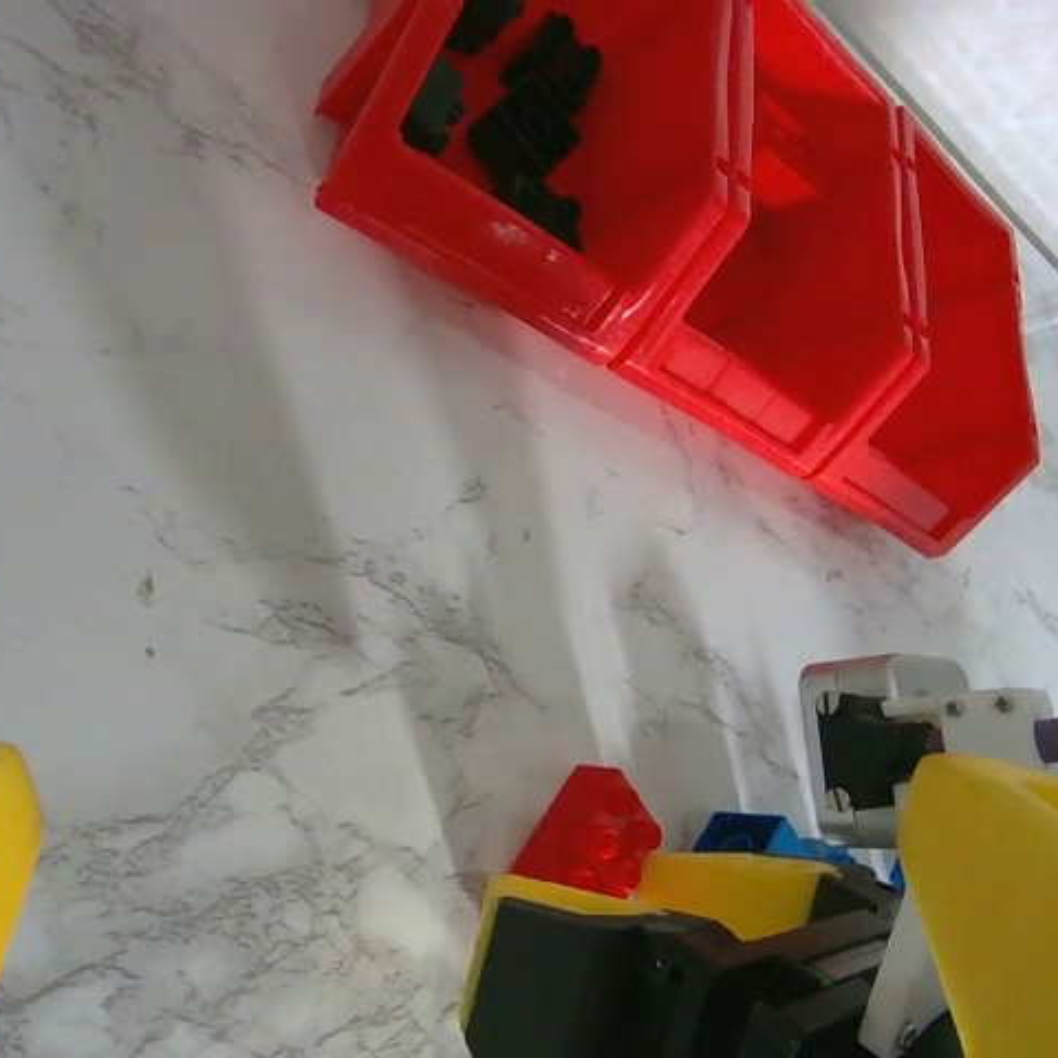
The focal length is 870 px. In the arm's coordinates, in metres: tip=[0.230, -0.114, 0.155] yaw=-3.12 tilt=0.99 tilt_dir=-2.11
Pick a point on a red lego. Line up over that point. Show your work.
Red lego: pixel (598, 832)
Where the gripper would land: (91, 773)
Gap right in the image ≈ 0.151 m
Gap up in the image ≈ -0.017 m
Image right, in the arm's axes = (cos(yaw), sin(yaw)) = (cos(-3.12), sin(-3.12)) = (-1.000, -0.022)
Image up, in the arm's axes = (-sin(yaw), cos(yaw)) = (0.022, -1.000)
Move = gap right * image right + gap up * image up = 0.151 * (-1.000, -0.022) + (-0.017) * (0.022, -1.000) = (-0.151, 0.014) m
New position = tip + move = (0.230, -0.114) + (-0.151, 0.014) = (0.079, -0.100) m
Distance to move = sqrt((-0.151)^2 + 0.014^2) = 0.152 m
Already lined up (within 0.02 m)? 0.152 >= 0.02, so no
